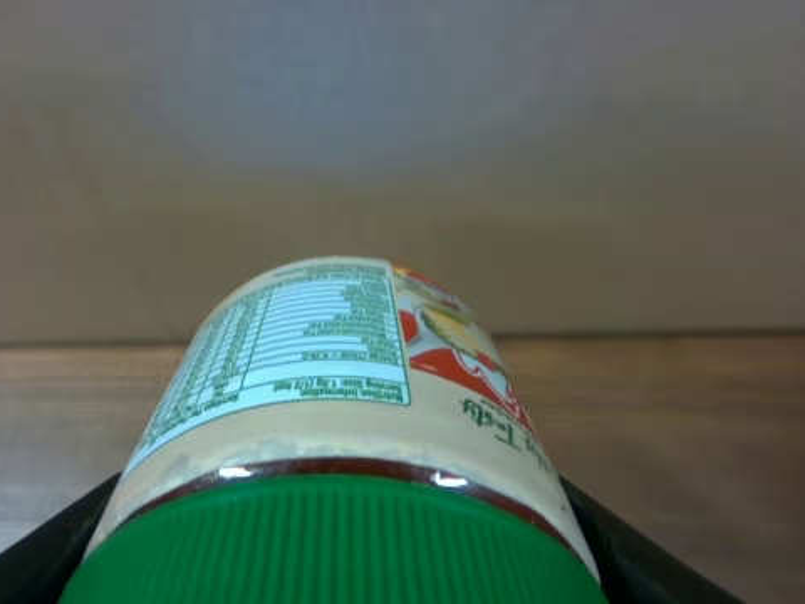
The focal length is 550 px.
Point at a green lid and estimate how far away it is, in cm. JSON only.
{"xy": [331, 537], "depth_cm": 5.3}
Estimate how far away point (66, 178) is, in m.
0.205
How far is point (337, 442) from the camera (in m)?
0.062
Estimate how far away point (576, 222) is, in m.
0.231
